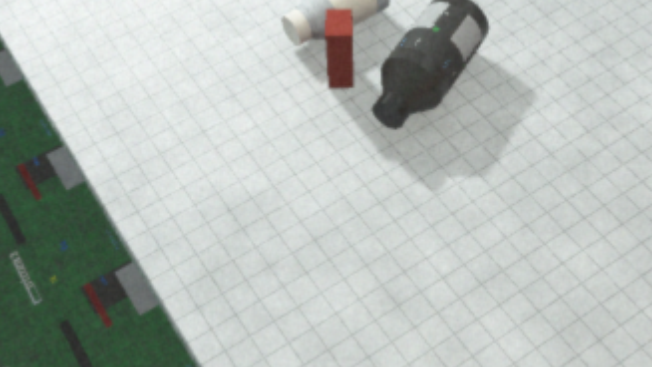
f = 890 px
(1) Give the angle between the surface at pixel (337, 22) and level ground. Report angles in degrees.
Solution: 0
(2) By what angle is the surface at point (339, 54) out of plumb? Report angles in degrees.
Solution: 0
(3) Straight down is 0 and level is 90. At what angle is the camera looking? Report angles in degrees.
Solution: 35
